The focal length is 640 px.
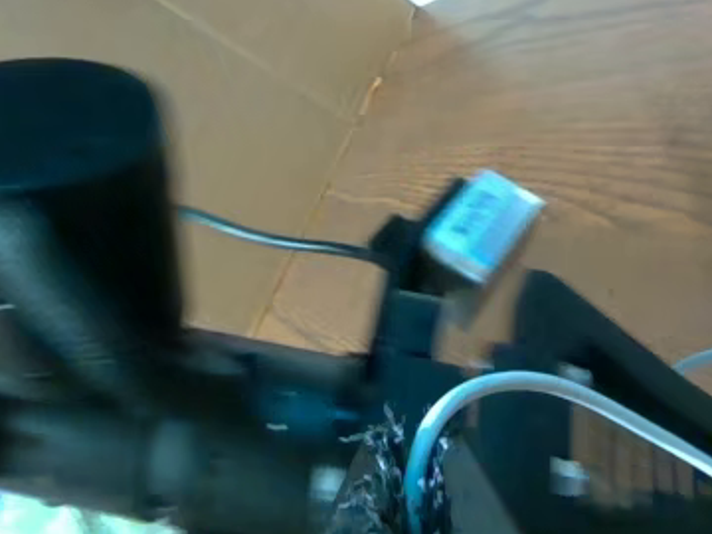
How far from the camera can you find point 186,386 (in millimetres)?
171

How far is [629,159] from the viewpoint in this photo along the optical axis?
47.4 cm

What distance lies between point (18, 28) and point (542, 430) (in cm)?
86.4

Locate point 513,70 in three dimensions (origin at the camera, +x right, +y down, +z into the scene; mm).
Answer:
(170, -212, 677)

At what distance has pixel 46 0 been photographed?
2.634ft

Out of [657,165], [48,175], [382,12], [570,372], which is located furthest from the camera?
[382,12]

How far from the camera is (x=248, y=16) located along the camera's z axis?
905 millimetres

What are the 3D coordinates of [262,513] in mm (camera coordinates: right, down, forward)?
(-23, 62, 165)

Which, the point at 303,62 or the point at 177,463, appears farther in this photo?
the point at 303,62

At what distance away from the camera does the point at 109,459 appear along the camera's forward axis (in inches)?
6.61

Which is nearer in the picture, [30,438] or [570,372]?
[570,372]

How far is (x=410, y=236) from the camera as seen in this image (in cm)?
20.8

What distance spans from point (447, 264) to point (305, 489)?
8.1 centimetres

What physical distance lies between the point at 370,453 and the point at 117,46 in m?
0.876

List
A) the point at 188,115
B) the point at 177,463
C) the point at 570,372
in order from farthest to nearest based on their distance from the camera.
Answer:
the point at 188,115 → the point at 177,463 → the point at 570,372

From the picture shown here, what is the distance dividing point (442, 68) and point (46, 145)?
0.766m

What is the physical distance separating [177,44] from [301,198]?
0.907 feet

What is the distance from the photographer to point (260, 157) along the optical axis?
94.3 cm

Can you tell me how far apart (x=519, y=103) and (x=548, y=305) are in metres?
0.540

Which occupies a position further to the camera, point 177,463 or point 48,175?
point 177,463

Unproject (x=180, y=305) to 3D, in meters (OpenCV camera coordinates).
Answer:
(-0.042, 0.009, 0.158)

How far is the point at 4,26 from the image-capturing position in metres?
0.790

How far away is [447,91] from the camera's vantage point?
78.8 centimetres
